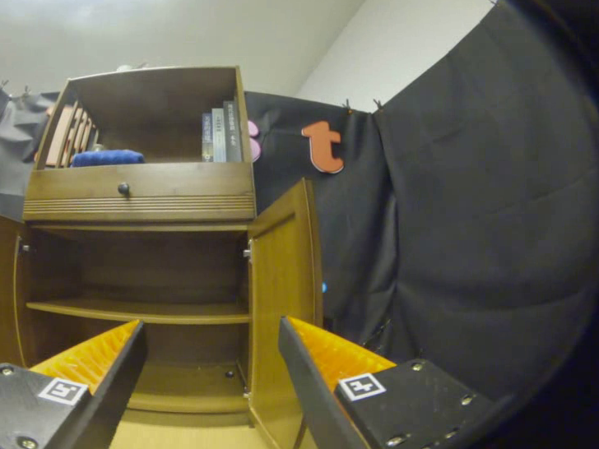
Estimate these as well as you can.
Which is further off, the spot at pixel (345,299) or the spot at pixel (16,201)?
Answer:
spot at pixel (345,299)
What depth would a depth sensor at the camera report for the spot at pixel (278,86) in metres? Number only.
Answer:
2.553
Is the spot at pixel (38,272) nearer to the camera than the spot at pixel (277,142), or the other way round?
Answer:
spot at pixel (38,272)
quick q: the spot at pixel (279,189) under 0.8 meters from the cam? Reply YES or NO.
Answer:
NO
